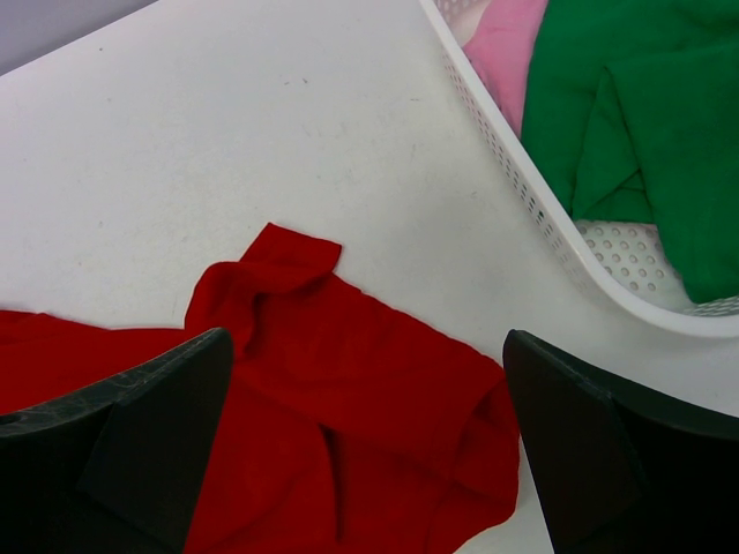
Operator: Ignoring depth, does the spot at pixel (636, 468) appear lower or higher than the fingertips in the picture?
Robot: In the picture, the spot at pixel (636, 468) appears lower than the fingertips.
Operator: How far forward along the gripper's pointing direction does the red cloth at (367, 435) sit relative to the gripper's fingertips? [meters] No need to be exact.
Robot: The red cloth at (367, 435) is 0.03 m ahead.
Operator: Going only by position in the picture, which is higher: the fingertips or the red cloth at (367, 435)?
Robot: In the picture, the fingertips appear higher than the red cloth at (367, 435).
